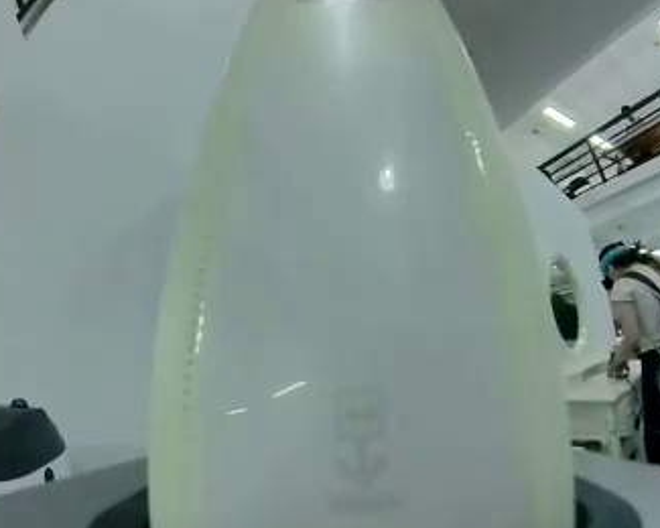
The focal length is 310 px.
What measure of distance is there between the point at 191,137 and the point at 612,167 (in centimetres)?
516.2

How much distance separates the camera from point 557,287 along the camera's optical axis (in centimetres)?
165.2

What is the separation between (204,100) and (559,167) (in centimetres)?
483.9

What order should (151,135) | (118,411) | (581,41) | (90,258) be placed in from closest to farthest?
1. (118,411)
2. (90,258)
3. (151,135)
4. (581,41)

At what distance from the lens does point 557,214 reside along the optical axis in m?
1.930

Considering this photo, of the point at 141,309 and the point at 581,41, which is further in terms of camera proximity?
the point at 581,41

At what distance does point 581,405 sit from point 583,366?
0.366m

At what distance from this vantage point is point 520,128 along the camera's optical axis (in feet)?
15.362

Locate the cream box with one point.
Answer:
(362, 311)

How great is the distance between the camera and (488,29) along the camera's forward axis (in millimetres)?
3521

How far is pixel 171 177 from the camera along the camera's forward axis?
1.119 meters

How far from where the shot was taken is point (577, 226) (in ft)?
6.577

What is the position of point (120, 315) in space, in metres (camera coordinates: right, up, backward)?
(-0.686, -0.160, -0.905)

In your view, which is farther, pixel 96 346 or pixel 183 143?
pixel 183 143

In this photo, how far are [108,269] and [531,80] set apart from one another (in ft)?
18.695

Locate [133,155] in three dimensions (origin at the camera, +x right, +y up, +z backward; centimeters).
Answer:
(-78.1, 43.3, -109.6)

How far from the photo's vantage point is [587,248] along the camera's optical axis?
1962 mm

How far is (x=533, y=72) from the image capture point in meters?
3.769
